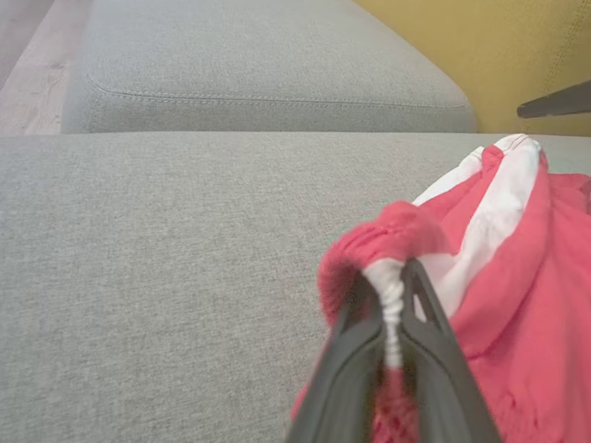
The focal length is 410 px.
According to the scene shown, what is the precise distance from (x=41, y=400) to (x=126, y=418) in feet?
0.104

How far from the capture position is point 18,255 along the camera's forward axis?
0.739 feet

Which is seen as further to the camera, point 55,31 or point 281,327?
point 55,31

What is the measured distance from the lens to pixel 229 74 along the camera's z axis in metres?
0.527

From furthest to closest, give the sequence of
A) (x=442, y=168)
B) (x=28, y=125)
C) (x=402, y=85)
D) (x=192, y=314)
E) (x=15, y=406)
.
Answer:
(x=28, y=125), (x=402, y=85), (x=442, y=168), (x=192, y=314), (x=15, y=406)

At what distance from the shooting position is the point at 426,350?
69 millimetres

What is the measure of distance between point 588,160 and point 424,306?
42.4cm

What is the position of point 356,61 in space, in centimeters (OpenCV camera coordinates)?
(8.8, -23.2, 59.8)

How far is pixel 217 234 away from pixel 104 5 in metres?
0.625

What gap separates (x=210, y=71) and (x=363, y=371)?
51.1 centimetres

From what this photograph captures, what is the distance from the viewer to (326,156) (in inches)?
13.23

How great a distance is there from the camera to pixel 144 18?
61.8cm

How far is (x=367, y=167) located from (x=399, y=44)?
0.504m

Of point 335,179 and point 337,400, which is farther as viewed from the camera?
point 335,179

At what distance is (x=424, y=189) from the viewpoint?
298 millimetres

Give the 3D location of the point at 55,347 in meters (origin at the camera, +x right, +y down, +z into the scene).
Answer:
(-0.095, 0.051, 0.184)

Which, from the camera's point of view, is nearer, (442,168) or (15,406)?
(15,406)

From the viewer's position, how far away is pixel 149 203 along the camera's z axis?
0.266 meters

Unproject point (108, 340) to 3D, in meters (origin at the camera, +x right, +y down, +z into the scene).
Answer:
(-0.076, 0.049, 0.188)

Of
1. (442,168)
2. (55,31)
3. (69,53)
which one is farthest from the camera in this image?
(55,31)

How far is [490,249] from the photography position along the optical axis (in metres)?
0.179

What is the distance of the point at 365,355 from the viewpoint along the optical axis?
2.75 inches

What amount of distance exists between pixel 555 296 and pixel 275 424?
5.08 inches
